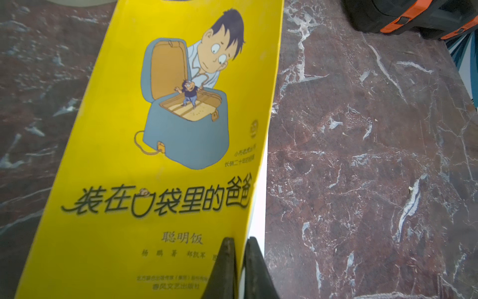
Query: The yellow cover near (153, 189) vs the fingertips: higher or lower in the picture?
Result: higher
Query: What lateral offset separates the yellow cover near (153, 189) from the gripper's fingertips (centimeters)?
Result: 5.6 left
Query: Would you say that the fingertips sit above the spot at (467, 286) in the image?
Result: yes
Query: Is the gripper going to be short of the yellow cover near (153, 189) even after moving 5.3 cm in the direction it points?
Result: no
